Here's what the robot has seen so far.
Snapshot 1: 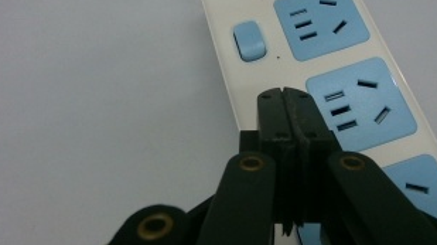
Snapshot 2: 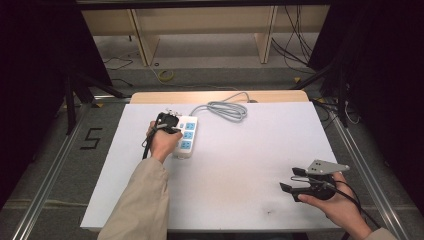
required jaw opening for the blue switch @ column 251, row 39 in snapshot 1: 0.01 m.
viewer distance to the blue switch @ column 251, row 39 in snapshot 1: 0.13 m.
